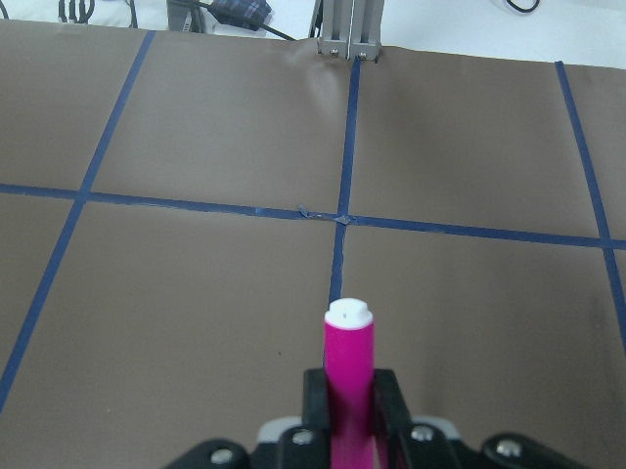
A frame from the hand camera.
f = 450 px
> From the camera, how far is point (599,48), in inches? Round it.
26 in
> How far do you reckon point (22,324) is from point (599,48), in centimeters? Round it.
80 cm
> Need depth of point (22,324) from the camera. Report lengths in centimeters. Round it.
37 cm
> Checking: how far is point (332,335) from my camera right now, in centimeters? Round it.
14 cm
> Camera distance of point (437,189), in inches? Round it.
17 in
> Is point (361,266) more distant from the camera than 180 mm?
yes
